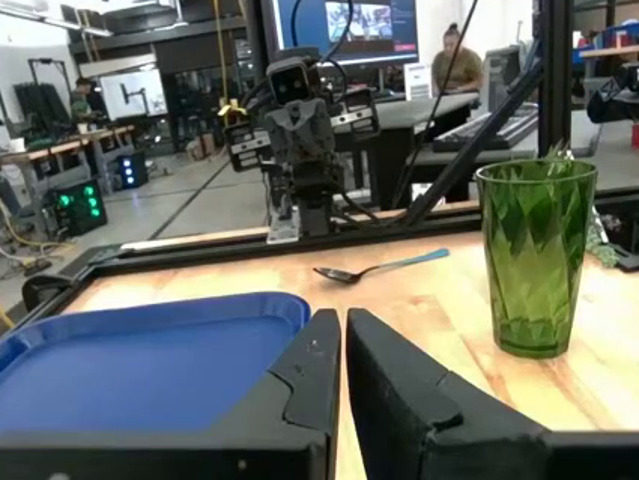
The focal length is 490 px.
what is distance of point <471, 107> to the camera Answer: 142.7 centimeters
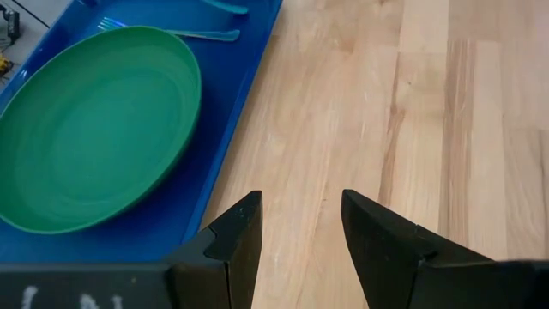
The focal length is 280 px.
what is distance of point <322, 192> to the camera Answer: 25.1 centimeters
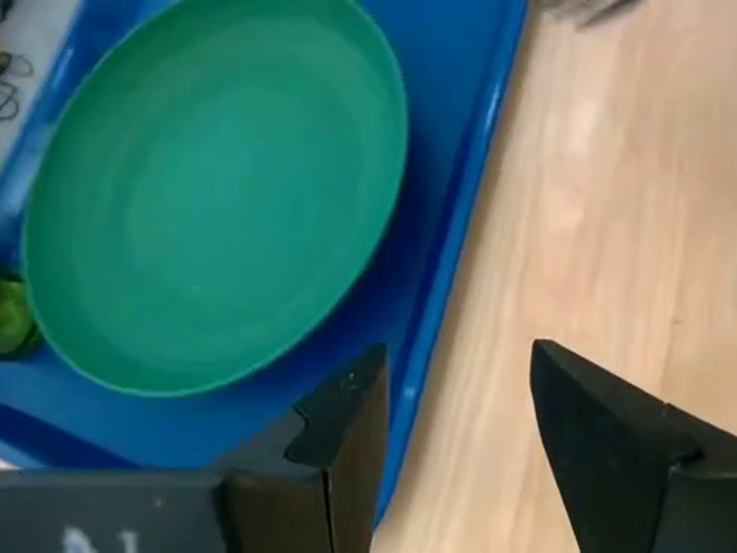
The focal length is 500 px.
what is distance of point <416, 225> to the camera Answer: 27.0 centimeters
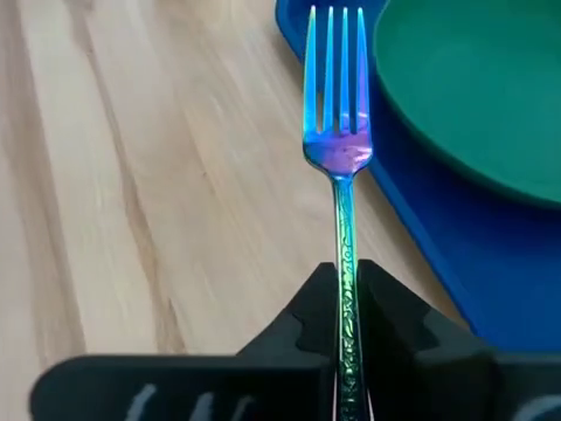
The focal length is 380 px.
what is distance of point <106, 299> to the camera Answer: 21.2 centimeters
